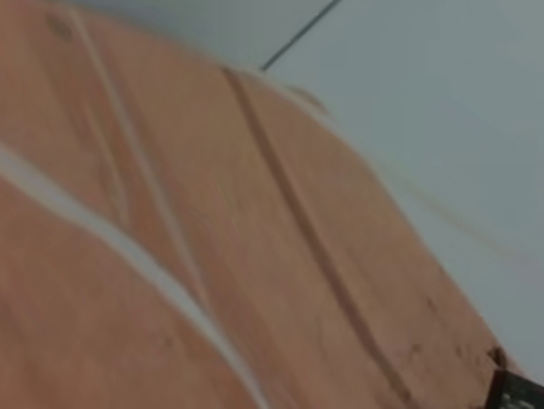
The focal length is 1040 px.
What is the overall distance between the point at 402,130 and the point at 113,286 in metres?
0.454

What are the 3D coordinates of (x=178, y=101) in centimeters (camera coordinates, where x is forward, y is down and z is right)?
(53.2, -5.3, -4.8)

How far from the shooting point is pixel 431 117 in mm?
778

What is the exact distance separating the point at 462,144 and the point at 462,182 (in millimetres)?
27

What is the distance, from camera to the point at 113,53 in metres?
0.509

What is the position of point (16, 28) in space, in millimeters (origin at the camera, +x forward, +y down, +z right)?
(447, -77, -112)

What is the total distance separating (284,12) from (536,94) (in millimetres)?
192

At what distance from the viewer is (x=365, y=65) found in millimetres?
795

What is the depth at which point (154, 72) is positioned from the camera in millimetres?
533

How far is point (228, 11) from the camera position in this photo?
0.764 m

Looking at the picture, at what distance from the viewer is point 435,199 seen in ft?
2.553

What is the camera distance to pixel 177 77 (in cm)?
55.3

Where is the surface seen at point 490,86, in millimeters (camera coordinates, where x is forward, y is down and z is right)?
(758, -85, 156)

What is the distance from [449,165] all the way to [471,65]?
0.074 meters

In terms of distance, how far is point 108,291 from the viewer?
365 mm

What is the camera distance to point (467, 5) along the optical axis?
29.93 inches

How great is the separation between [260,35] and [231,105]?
219mm

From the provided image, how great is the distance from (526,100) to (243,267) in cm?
36.2
